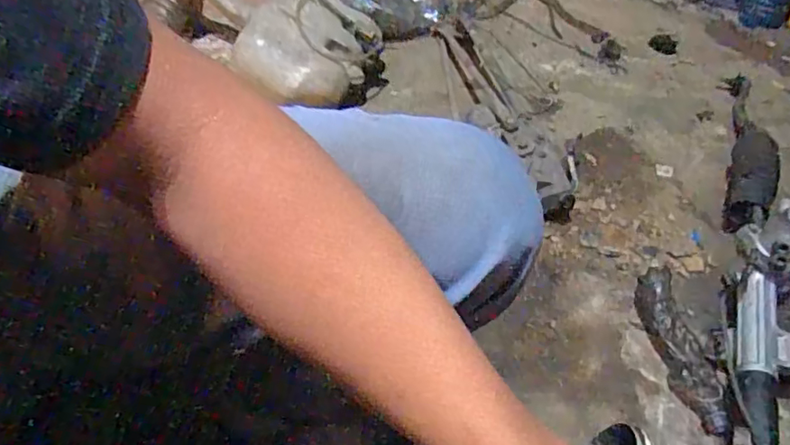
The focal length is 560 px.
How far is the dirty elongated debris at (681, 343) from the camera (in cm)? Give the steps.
Edges: (647, 269), (725, 439)
Real size ~ 25.1 cm
Size in the image = sqrt((725 - 647)**2 + (439 - 269)**2) = 187 px
Distance = focal length * real size / size in the image = 560 * 25.1 / 187 = 75.2 cm
